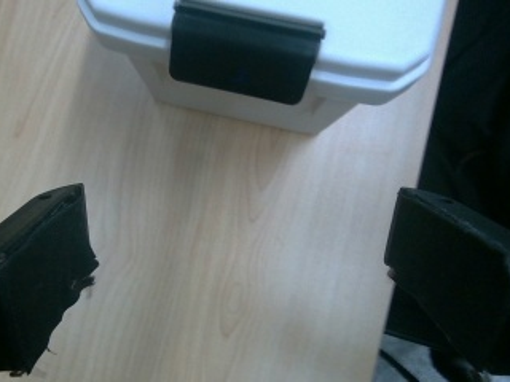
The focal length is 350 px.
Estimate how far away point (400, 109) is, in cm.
29.6
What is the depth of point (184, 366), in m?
0.29
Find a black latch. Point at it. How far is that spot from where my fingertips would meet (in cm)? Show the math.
Where the fingertips would meet: at (235, 214), depth ≈ 11.4 cm
Black latch: at (241, 53), depth ≈ 15.9 cm
Ahead = object depth − fingertip depth = 15.9 − 11.4 = 4.5 cm
Right of the fingertips ≈ 0.7 cm
Down from the fingertips ≈ -7.1 cm
Total distance = √(ahead² + right² + down²) = √(4.5² + 0.7² + (-7.1)²) = 8.4 cm
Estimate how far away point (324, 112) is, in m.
0.23
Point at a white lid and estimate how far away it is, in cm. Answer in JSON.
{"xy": [375, 51], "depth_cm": 15.6}
